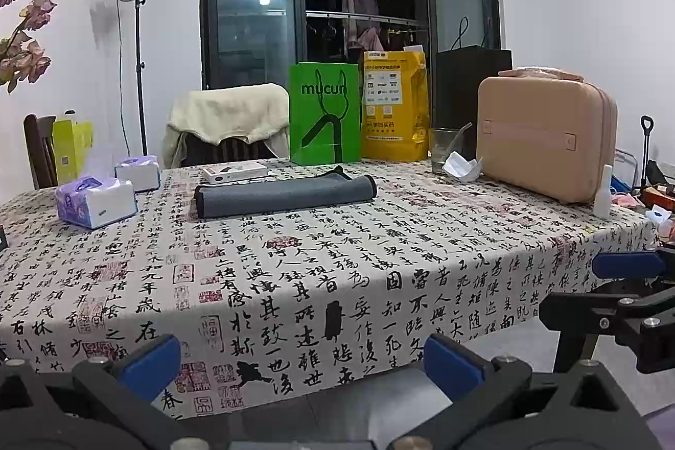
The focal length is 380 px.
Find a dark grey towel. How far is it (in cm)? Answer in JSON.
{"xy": [285, 197], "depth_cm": 59.4}
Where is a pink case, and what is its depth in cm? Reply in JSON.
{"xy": [545, 143], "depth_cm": 60.6}
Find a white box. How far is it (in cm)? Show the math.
Location: (236, 172)
Edges: (202, 176), (267, 168)
Span in pixels = sqrt((267 - 202)^2 + (176 - 168)^2) = 65 px
Real span: about 14.8 cm
Depth = focal length * real span / span in pixels = 380 * 14.8 / 65 = 86.5 cm
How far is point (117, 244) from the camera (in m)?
0.483
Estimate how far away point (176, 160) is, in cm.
165.8
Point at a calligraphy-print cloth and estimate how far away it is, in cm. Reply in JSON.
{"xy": [356, 270], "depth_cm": 38.9}
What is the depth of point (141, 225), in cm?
56.1
